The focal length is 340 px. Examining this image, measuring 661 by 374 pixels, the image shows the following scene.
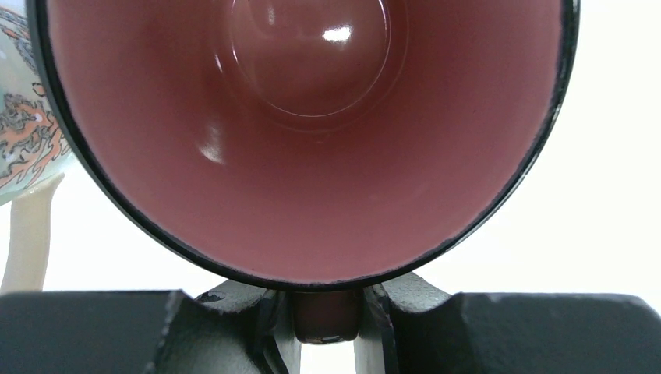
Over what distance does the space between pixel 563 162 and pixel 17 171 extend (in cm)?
26.2

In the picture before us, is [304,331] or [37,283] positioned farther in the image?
[37,283]

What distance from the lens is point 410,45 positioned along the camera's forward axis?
0.384 feet

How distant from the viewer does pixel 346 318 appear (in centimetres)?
9.6

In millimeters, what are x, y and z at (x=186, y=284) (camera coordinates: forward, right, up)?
(224, -99, -63)

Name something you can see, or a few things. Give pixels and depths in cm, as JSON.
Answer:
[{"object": "patterned cream mug", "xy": [24, 132], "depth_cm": 11.2}]

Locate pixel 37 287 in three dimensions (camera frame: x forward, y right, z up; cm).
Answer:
(22.0, -19.7, -6.5)

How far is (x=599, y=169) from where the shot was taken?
8.07 inches

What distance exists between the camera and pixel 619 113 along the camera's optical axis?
0.193 metres

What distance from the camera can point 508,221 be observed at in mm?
216

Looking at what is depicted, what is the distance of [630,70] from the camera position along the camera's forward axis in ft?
0.604

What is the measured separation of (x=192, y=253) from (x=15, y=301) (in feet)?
0.118

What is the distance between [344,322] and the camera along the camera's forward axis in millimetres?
96

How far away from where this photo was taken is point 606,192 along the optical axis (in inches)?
8.30

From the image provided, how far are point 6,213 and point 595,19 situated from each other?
35.1 cm

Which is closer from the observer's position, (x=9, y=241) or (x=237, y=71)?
(x=237, y=71)

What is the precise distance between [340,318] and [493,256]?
6.55 inches

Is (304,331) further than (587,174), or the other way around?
(587,174)
